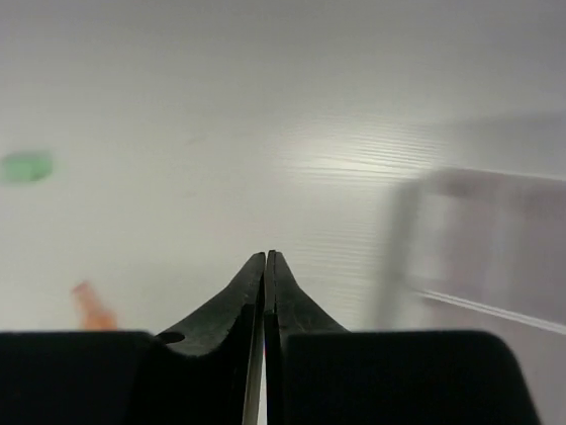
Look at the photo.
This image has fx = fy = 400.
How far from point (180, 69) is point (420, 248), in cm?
around 27.6 centimeters
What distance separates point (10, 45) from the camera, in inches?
around 14.9 inches
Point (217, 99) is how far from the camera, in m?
around 0.369 meters
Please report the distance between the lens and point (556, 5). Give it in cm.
around 35.3 centimeters
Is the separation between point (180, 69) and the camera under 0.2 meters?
no
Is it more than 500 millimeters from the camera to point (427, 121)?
no
